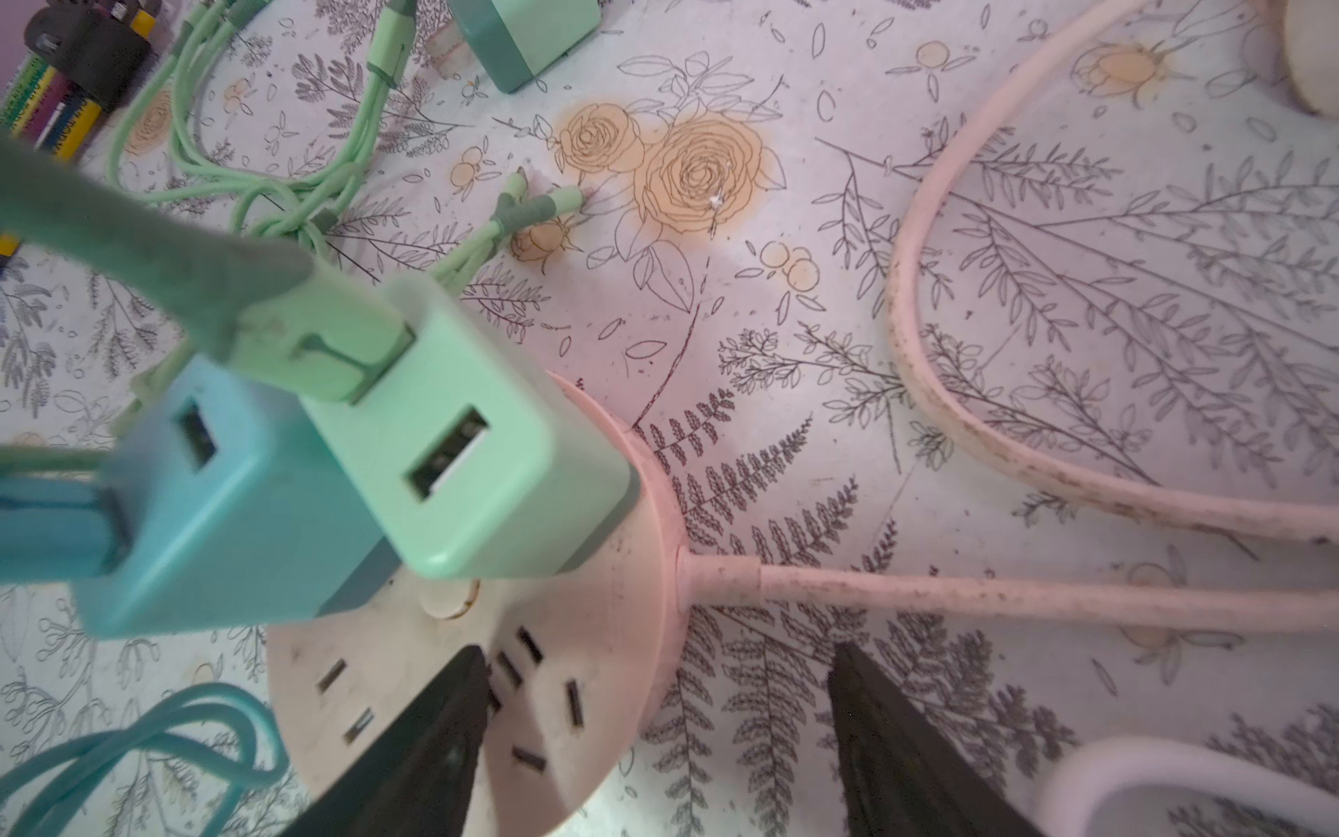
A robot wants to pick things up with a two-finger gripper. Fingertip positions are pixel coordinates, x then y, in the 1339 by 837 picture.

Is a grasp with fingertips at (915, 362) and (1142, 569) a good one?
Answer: No

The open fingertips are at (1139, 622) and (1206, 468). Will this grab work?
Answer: No

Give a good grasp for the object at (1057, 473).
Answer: [[995, 532], [1046, 410]]

